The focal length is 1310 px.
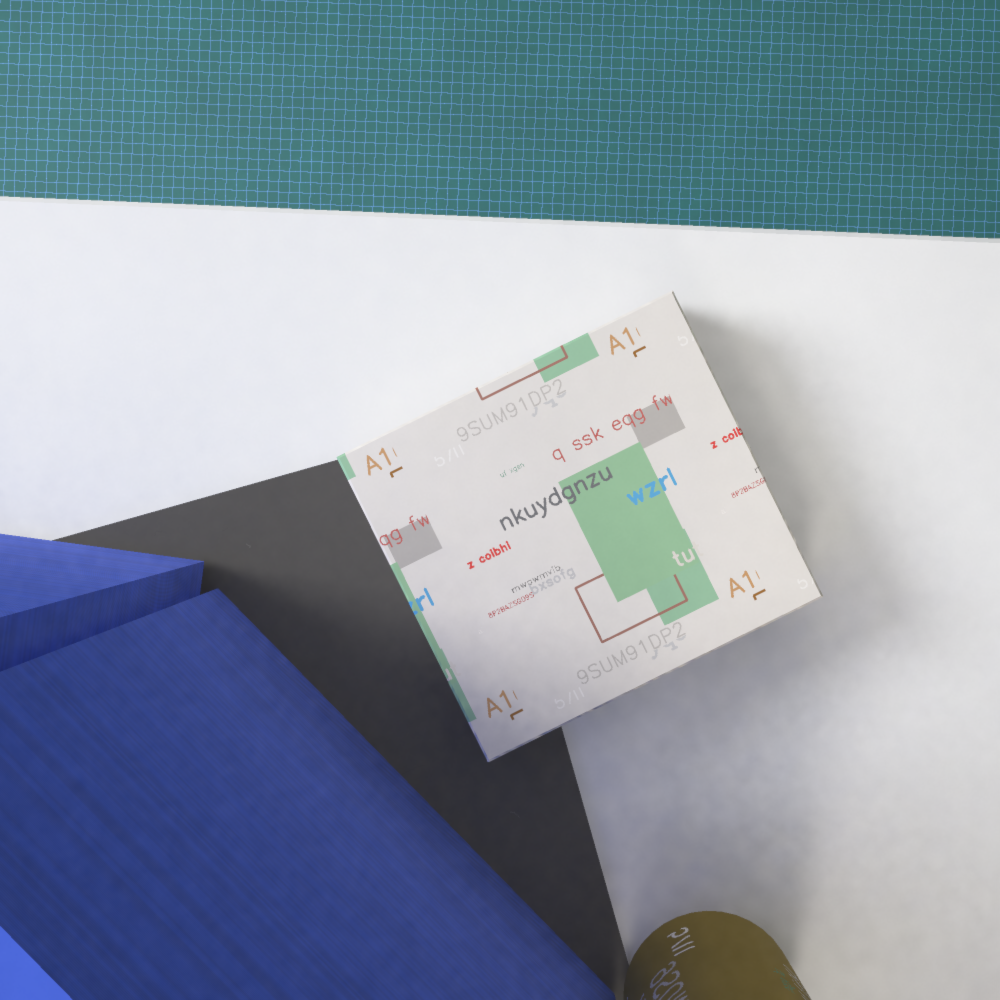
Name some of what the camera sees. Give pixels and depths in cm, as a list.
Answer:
- box (580, 526): 43.5 cm

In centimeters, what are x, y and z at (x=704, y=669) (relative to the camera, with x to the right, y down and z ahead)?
(7.3, 6.0, 46.7)

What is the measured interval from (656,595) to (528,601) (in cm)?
4.3

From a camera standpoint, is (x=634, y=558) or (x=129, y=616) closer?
(x=129, y=616)

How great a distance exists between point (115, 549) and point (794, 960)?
282 millimetres

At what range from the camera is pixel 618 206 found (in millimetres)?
1305

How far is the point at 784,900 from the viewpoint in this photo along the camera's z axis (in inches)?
18.45

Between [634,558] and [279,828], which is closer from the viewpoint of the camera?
[279,828]

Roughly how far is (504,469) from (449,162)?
0.930m

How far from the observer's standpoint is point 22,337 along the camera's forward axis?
0.466 m

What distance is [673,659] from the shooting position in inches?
17.13

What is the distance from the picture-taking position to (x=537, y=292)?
0.465 meters

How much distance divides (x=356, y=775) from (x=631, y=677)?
0.096m

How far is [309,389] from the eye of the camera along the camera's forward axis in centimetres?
46.6

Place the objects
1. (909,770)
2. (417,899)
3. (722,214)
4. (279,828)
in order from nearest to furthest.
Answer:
(279,828) < (417,899) < (909,770) < (722,214)

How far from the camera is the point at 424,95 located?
130.3 cm

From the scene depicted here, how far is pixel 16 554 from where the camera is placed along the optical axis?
0.400 metres

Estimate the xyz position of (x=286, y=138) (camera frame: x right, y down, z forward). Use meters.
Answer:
(-0.212, -0.360, 1.303)
